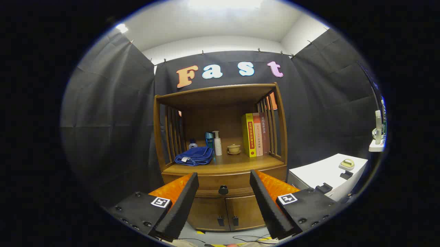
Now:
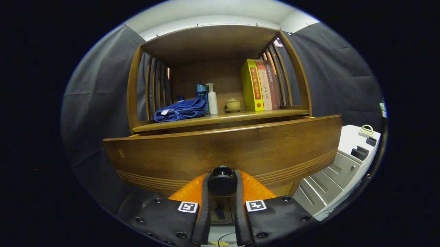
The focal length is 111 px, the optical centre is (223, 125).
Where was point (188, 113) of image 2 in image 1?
[201, 161]
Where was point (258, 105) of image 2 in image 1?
[252, 153]
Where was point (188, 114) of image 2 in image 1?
[201, 162]
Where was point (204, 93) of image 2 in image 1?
[211, 140]
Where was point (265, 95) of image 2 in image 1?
[258, 145]
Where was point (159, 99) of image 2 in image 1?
[176, 143]
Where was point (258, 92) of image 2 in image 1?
[253, 143]
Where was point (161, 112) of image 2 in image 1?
[181, 159]
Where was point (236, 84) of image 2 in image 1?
[237, 128]
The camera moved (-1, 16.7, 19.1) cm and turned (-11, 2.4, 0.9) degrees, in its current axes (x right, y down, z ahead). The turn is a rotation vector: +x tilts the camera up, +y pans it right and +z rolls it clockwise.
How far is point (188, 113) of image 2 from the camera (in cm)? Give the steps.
In image 1: (201, 161)
Lens distortion: too large to triangulate
Depth by eye ≈ 39.9 cm
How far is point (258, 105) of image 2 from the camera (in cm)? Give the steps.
In image 1: (252, 153)
Lens distortion: too large to triangulate
Depth by eye ≈ 47.1 cm
